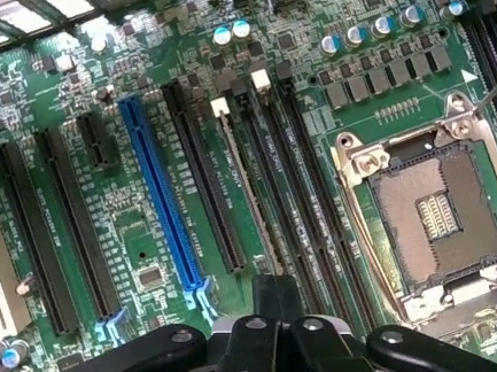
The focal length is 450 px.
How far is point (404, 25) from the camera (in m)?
0.215
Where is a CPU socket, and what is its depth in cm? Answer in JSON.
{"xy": [436, 215], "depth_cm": 21.2}
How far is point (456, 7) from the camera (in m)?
0.208
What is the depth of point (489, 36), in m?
0.214
